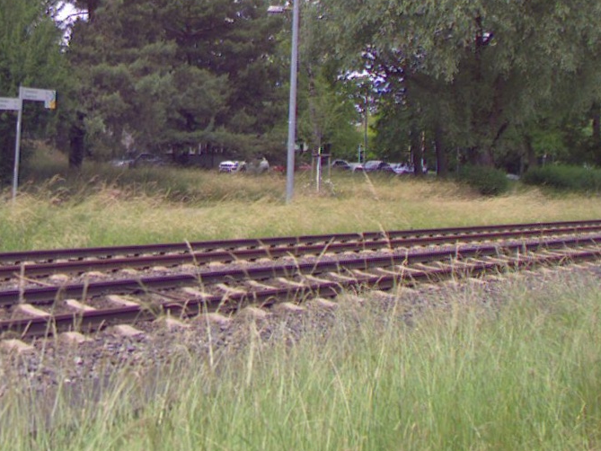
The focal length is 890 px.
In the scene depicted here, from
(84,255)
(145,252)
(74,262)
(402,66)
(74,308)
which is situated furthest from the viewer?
(402,66)

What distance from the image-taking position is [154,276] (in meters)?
11.1

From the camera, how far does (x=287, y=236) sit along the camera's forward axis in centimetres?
1884

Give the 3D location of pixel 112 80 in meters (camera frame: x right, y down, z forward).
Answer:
(-5.68, -4.28, 26.91)

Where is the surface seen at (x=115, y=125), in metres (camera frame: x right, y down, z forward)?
(-6.01, -3.17, 28.97)

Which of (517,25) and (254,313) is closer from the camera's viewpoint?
(254,313)

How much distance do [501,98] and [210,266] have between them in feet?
117

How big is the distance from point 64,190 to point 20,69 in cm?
387

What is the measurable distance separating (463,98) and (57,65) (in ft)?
81.8

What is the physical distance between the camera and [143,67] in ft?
98.3

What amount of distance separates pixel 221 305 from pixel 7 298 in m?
2.31

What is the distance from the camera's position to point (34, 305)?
9173 millimetres

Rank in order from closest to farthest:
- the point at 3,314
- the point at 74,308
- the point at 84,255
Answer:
the point at 3,314
the point at 74,308
the point at 84,255

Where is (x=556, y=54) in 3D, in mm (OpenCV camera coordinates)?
(10616, -7134, 42057)

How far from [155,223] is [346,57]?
31362 mm

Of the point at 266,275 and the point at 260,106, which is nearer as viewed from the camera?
the point at 266,275

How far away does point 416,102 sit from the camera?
181 feet

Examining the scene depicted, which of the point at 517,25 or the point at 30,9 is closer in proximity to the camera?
the point at 30,9

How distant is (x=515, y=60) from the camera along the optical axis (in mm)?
45686

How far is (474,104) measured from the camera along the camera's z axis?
1776 inches

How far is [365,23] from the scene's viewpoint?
42.8 meters

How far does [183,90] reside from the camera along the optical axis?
107ft

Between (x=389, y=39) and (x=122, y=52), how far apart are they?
16.9 m
